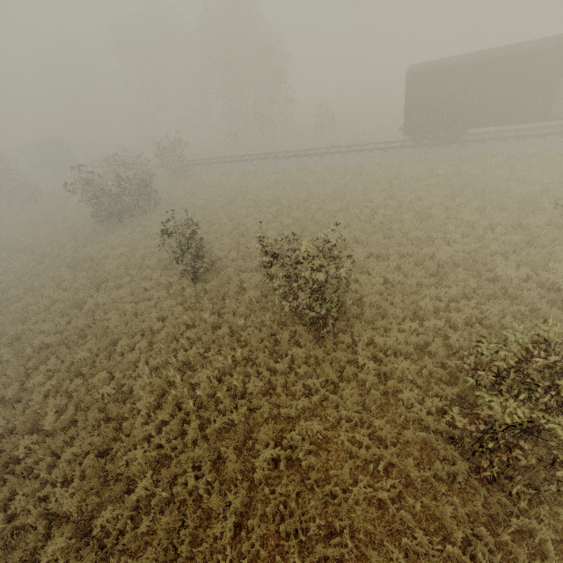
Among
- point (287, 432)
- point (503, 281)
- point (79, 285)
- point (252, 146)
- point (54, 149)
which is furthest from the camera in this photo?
point (54, 149)

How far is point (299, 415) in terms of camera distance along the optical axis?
7969 millimetres

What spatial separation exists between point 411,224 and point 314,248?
779 centimetres

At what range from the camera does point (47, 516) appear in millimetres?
7273

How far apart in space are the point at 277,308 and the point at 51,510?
841 centimetres

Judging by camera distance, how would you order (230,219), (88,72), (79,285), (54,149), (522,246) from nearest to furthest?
(522,246)
(79,285)
(230,219)
(54,149)
(88,72)

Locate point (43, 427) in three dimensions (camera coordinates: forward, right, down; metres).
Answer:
(8.88, -7.50, 4.62)

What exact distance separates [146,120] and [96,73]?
18673 mm

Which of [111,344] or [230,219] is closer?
[111,344]

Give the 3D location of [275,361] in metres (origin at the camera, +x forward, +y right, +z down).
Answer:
(9.55, -0.19, 2.73)

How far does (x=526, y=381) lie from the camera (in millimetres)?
5070

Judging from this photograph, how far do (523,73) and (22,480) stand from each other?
2824 cm

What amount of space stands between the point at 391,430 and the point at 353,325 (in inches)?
133

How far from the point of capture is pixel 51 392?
10.1 meters

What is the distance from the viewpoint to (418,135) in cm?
2014

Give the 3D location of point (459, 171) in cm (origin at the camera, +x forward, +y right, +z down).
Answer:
(1716, 1086, -673)

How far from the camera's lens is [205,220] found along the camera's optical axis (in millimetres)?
19688

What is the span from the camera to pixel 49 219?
26.9 metres

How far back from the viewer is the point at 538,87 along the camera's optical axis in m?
15.9

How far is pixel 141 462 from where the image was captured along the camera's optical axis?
293 inches

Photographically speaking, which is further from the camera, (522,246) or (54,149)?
(54,149)
